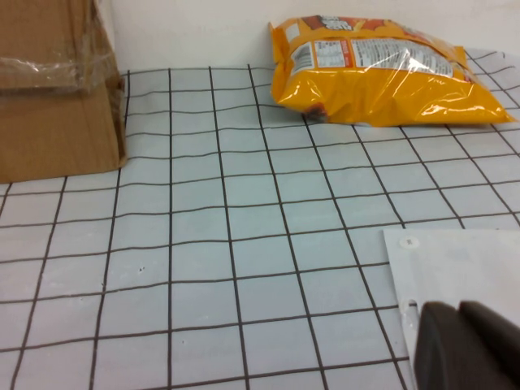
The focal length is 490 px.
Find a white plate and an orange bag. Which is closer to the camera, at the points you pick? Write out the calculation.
White plate: pixel (463, 263), depth ≈ 39.8 cm
Orange bag: pixel (383, 70), depth ≈ 50.4 cm
Compare the depths: 39.8 < 50.4
Answer: white plate
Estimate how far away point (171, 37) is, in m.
0.60
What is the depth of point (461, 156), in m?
0.51
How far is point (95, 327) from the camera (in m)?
0.34
